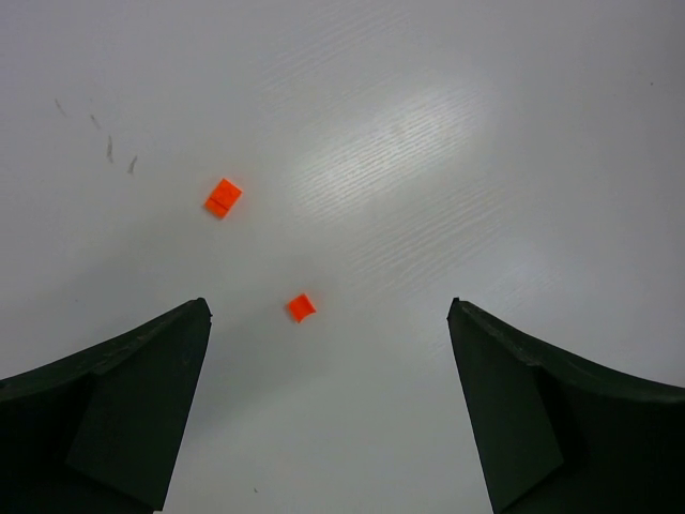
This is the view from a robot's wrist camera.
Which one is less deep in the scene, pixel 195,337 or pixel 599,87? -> pixel 195,337
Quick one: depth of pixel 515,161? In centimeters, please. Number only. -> 33.9
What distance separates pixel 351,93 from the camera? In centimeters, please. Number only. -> 30.9
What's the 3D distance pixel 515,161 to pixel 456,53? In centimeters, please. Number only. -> 9.7
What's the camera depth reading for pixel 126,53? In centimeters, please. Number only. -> 27.9
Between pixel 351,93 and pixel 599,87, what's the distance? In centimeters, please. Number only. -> 21.2
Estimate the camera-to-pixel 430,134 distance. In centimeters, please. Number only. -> 32.4
